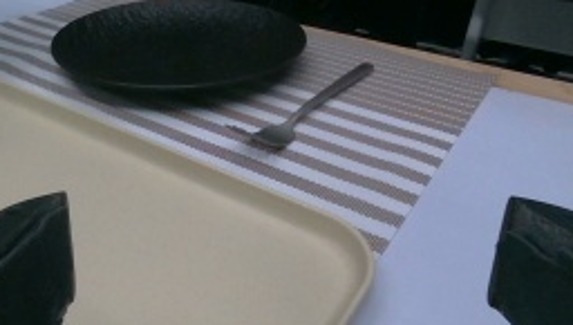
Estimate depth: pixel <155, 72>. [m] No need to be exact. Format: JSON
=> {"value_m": 0.37}
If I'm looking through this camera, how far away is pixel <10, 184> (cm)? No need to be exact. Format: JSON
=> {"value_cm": 26}
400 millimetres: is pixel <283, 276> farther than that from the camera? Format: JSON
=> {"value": false}
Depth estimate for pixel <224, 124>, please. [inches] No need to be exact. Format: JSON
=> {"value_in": 13}
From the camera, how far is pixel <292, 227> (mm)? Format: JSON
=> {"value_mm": 242}
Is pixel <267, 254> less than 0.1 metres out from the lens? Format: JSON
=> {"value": false}
